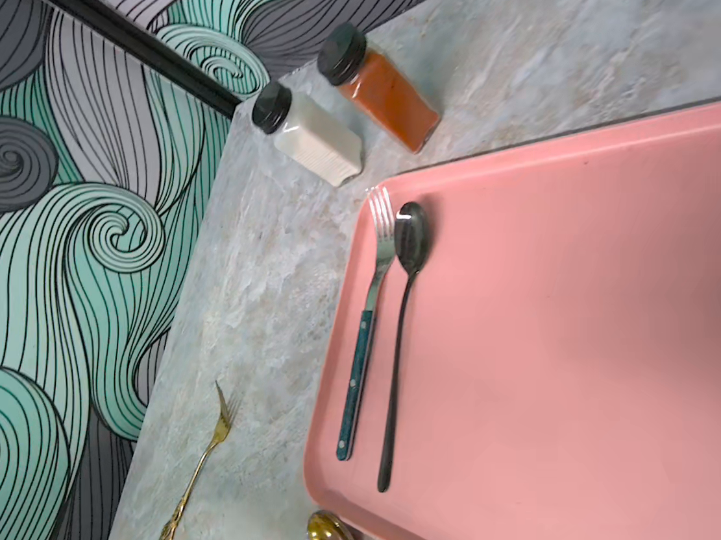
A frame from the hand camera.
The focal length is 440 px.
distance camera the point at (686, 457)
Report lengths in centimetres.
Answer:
18.8cm
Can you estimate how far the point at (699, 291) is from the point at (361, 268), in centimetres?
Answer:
24.5cm
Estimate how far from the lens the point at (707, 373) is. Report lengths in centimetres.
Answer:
19.1cm
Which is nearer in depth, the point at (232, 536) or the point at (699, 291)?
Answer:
the point at (699, 291)
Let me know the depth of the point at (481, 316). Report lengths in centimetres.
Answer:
28.1cm
